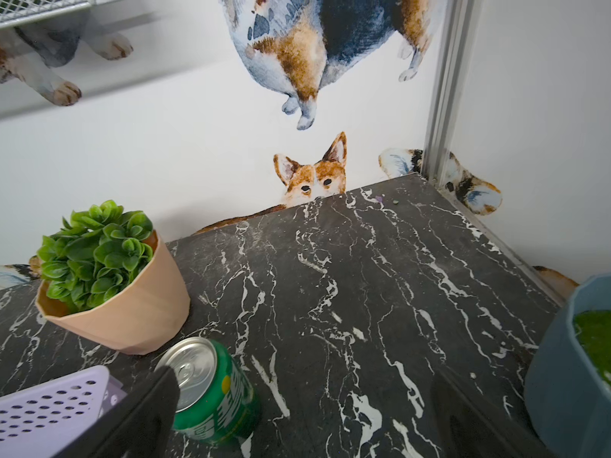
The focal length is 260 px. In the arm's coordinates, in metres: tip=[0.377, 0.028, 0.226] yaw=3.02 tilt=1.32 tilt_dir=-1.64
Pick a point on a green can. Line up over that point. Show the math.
Green can: pixel (217, 412)
Spot straight below the gripper: below the picture
Offset right in the picture: about -0.093 m
Offset up in the picture: about 0.026 m
Picture right, in the arm's axes = (cos(yaw), sin(yaw)) = (cos(3.02), sin(3.02)) = (-0.993, 0.121)
Picture up, in the arm's axes = (-sin(yaw), cos(yaw)) = (-0.121, -0.993)
Move = offset right * picture right + offset up * picture up = -0.093 * (-0.993, 0.121) + 0.026 * (-0.121, -0.993) = (0.089, -0.037) m
Goal = tip + move = (0.377, 0.028) + (0.089, -0.037) = (0.466, -0.009) m
Distance to move = sqrt(0.089^2 + (-0.037)^2) = 0.096 m
Lined up already (within 0.02 m)? 0.096 >= 0.02, so no
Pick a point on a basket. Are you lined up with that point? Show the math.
Basket: pixel (31, 422)
Spot straight below the gripper: below the picture
Offset right in the picture: about -0.307 m
Offset up in the picture: about 0.034 m
Picture right, in the arm's axes = (cos(yaw), sin(yaw)) = (cos(3.02), sin(3.02)) = (-0.993, 0.121)
Picture up, in the arm's axes = (-sin(yaw), cos(yaw)) = (-0.121, -0.993)
Move = offset right * picture right + offset up * picture up = -0.307 * (-0.993, 0.121) + 0.034 * (-0.121, -0.993) = (0.301, -0.071) m
Goal = tip + move = (0.377, 0.028) + (0.301, -0.071) = (0.678, -0.043) m
Distance to move = sqrt(0.301^2 + (-0.071)^2) = 0.309 m
Lined up (within 0.02 m)? 0.309 >= 0.02, so no
